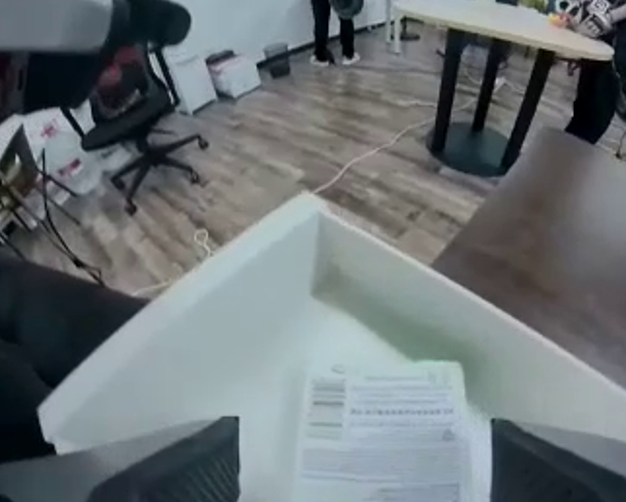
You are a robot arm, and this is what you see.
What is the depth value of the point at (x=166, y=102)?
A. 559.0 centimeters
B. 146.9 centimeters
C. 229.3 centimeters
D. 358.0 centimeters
B
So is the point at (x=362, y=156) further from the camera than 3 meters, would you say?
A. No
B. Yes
A
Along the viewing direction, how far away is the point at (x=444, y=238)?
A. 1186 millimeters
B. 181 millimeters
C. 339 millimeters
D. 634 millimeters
A
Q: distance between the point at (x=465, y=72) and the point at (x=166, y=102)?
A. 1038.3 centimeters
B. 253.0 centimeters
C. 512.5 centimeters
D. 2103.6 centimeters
B
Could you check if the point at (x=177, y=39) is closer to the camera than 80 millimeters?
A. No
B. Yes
A
